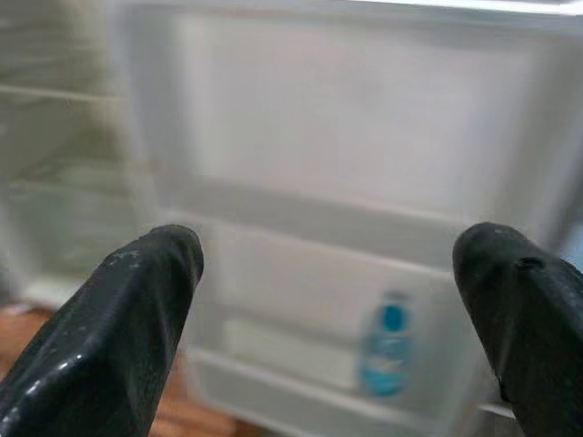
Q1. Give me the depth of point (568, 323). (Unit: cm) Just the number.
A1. 6.2

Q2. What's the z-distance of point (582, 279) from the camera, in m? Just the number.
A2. 0.067

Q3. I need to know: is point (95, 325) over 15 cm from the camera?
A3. No

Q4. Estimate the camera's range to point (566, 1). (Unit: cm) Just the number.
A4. 22.5

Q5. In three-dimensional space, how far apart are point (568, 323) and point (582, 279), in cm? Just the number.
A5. 1.0

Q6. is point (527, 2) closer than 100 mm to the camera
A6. No

